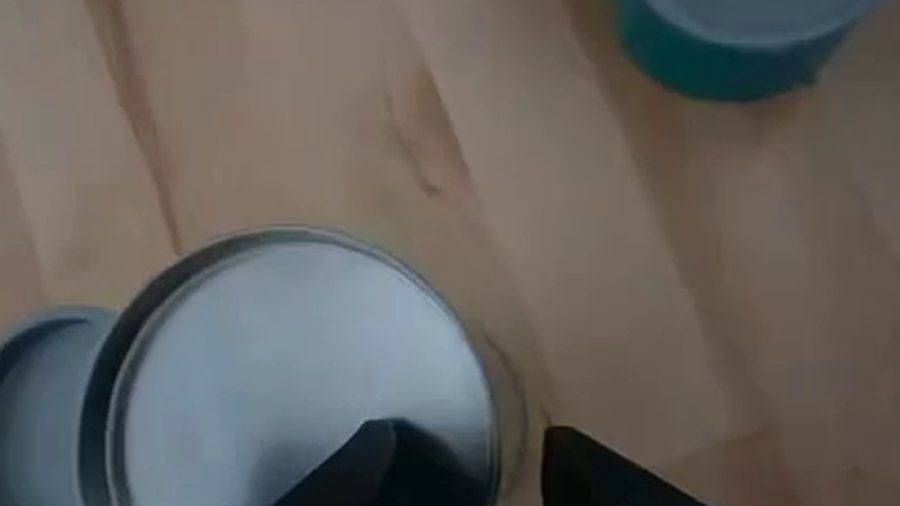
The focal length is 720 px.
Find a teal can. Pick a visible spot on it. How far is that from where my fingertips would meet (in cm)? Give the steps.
Where the fingertips would meet: pixel (484, 465), depth ≈ 11.0 cm
Teal can: pixel (727, 52), depth ≈ 16.8 cm
Forward = object depth − fingertip depth = 16.8 − 11.0 = 5.8 cm
Right of the fingertips ≈ 6.3 cm
Down from the fingertips ≈ -8.7 cm
Distance = √(forward² + right² + down²) = √(5.8² + 6.3² + (-8.7)²) = 12.2 cm
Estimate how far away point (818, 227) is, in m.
0.19
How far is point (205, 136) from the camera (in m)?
0.23
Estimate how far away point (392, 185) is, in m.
0.21
